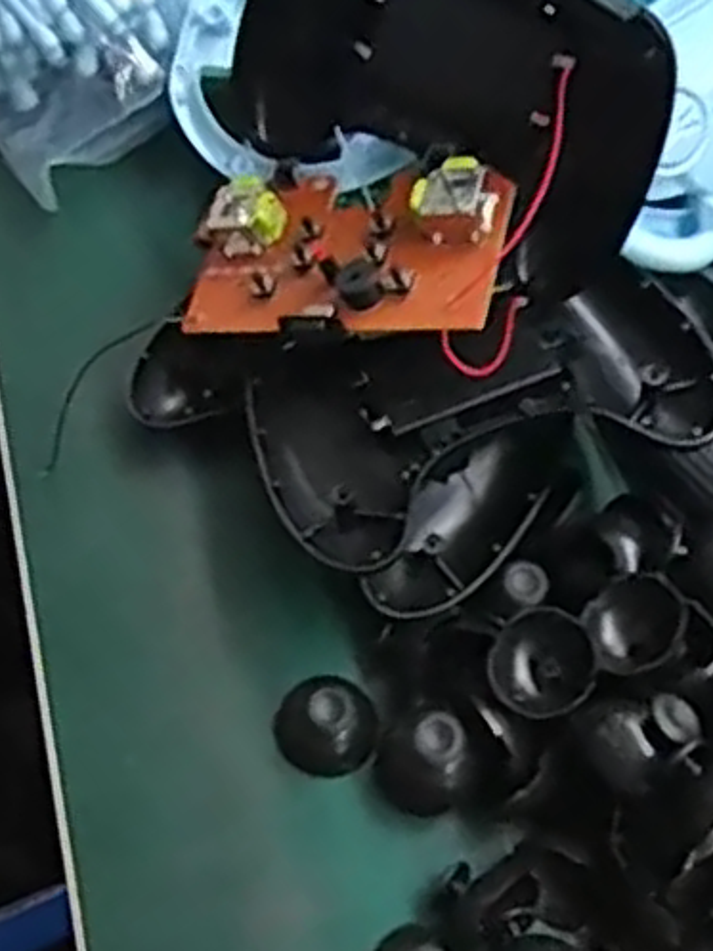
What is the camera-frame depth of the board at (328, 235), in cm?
33.2
